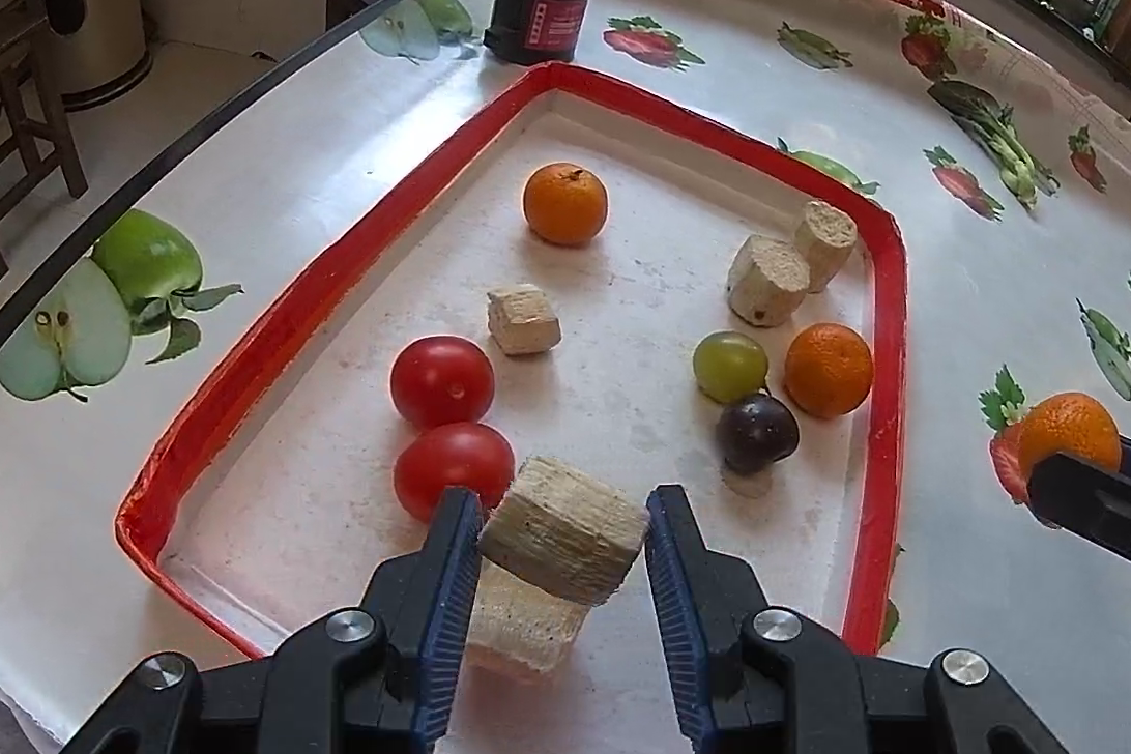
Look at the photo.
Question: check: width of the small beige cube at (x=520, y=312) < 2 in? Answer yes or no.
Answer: Yes

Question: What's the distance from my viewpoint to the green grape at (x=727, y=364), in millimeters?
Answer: Approximately 219 mm

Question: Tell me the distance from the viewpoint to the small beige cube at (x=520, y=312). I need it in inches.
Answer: Approximately 8.3 in

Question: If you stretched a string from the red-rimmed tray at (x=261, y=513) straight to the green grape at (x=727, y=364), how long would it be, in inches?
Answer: Approximately 6.3 in

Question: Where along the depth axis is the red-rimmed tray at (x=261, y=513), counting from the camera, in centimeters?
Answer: Approximately 17.0 cm

